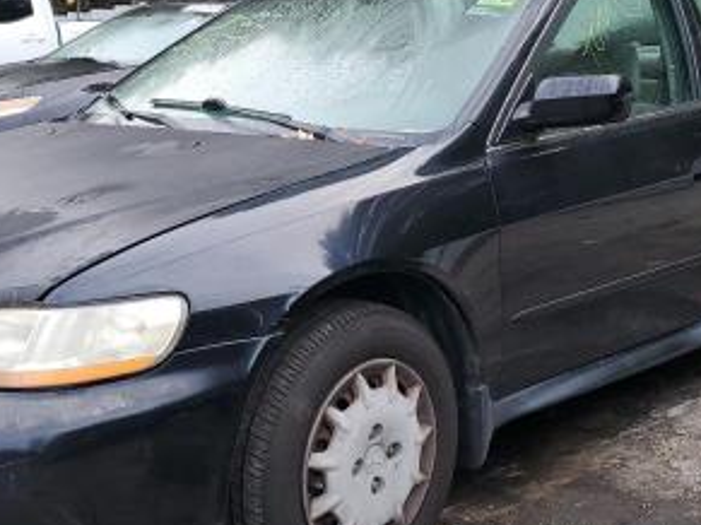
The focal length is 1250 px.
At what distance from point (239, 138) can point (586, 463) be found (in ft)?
4.90

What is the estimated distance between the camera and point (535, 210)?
339 cm

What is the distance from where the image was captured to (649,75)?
3.95 meters

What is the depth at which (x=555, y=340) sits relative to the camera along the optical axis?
11.5ft

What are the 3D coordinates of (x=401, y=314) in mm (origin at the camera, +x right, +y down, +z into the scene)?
(122, 125, 3028)

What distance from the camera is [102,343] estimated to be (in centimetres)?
252

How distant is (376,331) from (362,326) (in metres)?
0.05

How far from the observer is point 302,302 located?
280 centimetres

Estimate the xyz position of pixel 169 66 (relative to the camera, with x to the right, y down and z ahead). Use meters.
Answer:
(-0.61, -0.67, 4.20)

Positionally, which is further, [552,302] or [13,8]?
[13,8]

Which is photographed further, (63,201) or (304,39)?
(304,39)

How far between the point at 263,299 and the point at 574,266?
1154 mm

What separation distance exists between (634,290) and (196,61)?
5.23 ft

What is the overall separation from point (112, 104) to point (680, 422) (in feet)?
7.15

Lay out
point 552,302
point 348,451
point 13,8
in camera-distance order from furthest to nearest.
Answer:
point 13,8
point 552,302
point 348,451

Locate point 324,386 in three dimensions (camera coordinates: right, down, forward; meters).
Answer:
(-0.06, 0.28, 2.79)

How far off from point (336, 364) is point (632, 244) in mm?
1288

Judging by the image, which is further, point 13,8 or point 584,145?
point 13,8

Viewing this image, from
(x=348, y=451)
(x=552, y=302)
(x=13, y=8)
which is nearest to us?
(x=348, y=451)

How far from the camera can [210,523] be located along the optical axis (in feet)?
8.80

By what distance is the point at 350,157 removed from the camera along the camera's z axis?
10.3 feet

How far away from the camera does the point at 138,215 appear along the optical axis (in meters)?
2.81

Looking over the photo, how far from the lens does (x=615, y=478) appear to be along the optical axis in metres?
3.76
